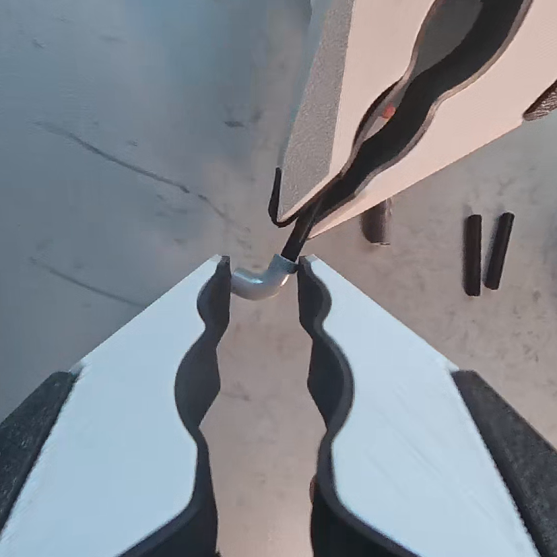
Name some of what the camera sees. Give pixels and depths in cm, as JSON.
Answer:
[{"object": "black axle", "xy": [293, 240], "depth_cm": 15.3}, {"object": "small grey elbow connector", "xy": [260, 283], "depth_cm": 15.3}]

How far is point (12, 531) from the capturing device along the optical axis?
0.065m

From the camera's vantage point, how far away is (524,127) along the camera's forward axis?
228 mm

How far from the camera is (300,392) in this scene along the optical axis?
180mm

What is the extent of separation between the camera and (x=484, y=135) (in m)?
0.142

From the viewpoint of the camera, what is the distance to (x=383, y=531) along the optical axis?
0.217 ft
